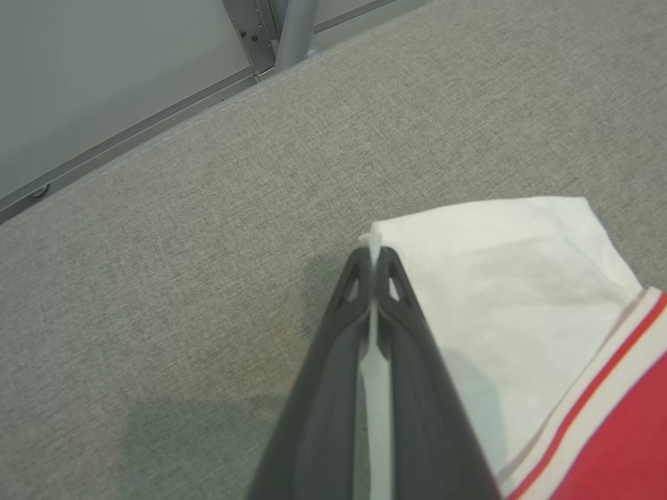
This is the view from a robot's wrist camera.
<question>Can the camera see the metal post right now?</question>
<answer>yes</answer>
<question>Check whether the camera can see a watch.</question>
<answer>no</answer>
